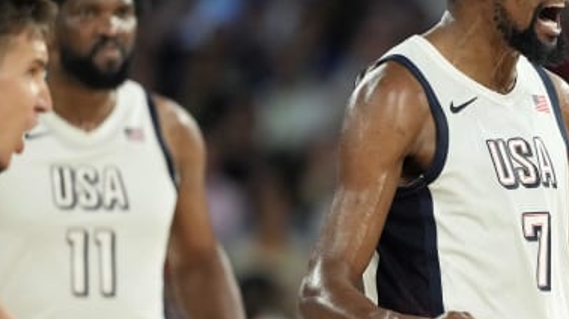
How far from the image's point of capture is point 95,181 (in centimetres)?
1431

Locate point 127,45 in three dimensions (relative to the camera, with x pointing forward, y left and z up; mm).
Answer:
(14499, 597, 431)

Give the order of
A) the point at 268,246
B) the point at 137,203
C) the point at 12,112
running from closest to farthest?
the point at 12,112, the point at 137,203, the point at 268,246

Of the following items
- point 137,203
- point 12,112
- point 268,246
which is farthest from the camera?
point 268,246

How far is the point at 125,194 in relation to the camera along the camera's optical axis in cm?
1431

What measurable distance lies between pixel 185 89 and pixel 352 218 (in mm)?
15241

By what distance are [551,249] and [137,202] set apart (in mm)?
2946

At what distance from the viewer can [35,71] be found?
10.7 m

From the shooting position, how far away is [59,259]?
45.9 feet

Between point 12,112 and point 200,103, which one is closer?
point 12,112

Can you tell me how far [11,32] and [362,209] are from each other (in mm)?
1275

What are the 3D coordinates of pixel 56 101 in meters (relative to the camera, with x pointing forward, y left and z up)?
(14.61, 0.87, 0.22)

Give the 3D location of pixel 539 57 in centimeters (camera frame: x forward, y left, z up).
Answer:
(1189, -80, 32)

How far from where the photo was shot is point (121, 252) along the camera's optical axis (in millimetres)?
14138

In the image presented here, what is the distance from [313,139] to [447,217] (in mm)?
14523

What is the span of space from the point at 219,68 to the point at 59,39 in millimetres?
11964

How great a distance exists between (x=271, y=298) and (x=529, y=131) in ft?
39.6

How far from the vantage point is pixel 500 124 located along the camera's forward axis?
1177 centimetres

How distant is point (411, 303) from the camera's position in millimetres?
11502

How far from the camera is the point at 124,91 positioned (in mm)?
14906

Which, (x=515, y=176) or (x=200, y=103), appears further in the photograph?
(x=200, y=103)

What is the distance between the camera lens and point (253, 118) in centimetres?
2620

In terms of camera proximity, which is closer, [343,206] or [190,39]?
[343,206]
